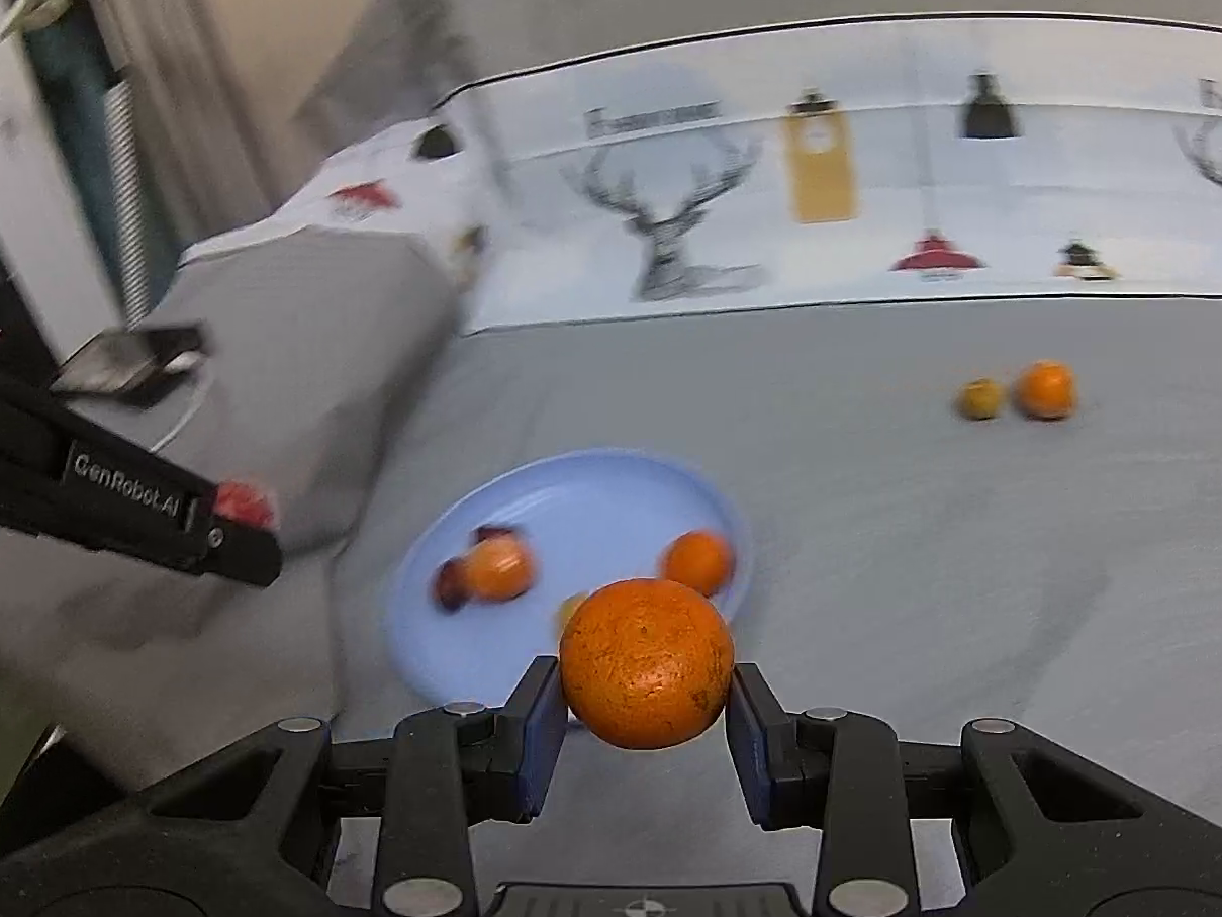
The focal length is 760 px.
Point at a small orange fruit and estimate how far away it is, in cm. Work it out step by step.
Pixel: (499, 570)
Edges: (465, 579), (531, 557)
Size in the image = √((531 − 465)² + (579 − 557)²) = 70 px
True size ≈ 4.0 cm
Depth = focal length × true size ÷ size in the image = 760 × 4.0 ÷ 70 = 43.4 cm
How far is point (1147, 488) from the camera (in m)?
0.376
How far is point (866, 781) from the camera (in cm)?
8.0
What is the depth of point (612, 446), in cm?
51.8
